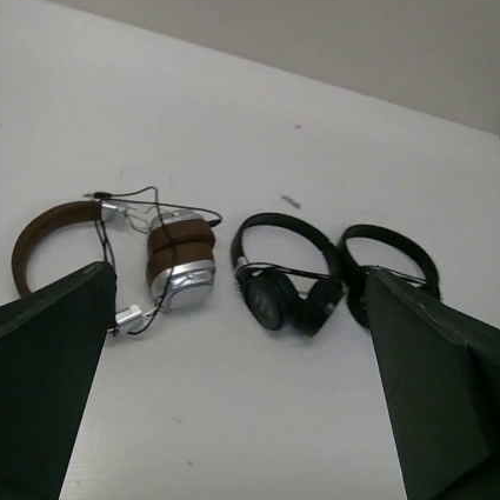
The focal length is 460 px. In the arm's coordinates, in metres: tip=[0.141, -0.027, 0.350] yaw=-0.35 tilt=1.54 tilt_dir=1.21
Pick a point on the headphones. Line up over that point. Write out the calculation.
Headphones: at (273, 299)
Going straight down, the gripper lands at: (106, 460)
Gap right in the image ≈ 0.137 m
Gap up in the image ≈ 0.158 m
Image right, in the arm's axes = (cos(yaw), sin(yaw)) = (cos(-0.35), sin(-0.35)) = (0.939, -0.343)
Image up, in the arm's axes = (-sin(yaw), cos(yaw)) = (0.343, 0.939)
Move = gap right × image right + gap up × image up = 0.137 × (0.939, -0.343) + 0.158 × (0.343, 0.939) = (0.183, 0.101) m
Goal = tip + move = (0.141, -0.027) + (0.183, 0.101) = (0.324, 0.074) m
Length of the move = √(0.183² + 0.101²) = 0.209 m
Lined up before the move (within 0.02 m)? 0.209 ≥ 0.02, so no
